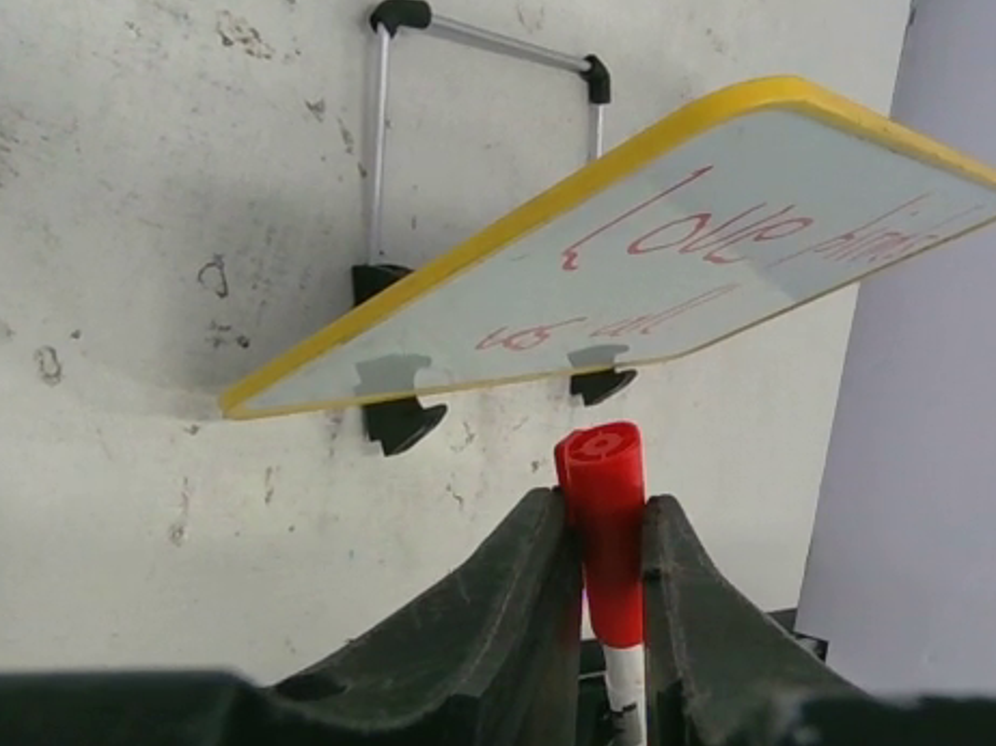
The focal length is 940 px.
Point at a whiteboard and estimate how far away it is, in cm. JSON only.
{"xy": [772, 192], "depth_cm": 25.9}
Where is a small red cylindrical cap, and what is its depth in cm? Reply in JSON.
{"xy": [600, 451], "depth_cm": 13.1}
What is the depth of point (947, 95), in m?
0.92
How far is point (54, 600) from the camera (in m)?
0.28
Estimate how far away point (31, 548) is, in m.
0.27
